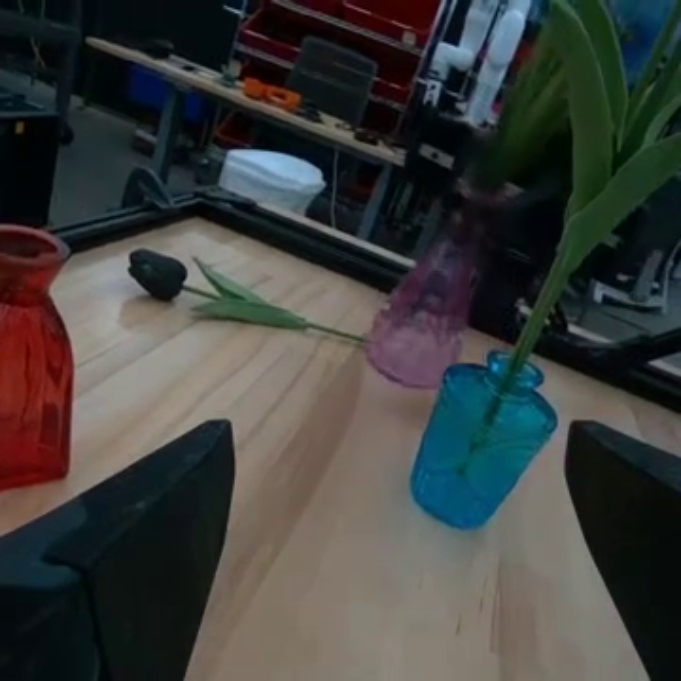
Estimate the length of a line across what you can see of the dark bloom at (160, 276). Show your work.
Actual size ≈ 4.6 cm
Edge pixels: (129, 266), (185, 285)
Apparent size = √((185 - 129)² + (285 - 266)²) = 59 px
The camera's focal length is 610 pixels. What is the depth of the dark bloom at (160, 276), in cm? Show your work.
Depth = focal length × actual size / apparent size = 610 × 4.6 / 59 = 47.6 cm
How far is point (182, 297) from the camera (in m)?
0.509
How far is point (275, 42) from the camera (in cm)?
341.2
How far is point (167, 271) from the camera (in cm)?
49.0
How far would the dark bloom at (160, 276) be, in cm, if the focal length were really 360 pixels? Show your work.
Depth = focal length × actual size / apparent size = 360 × 4.6 / 59 = 28.1 cm
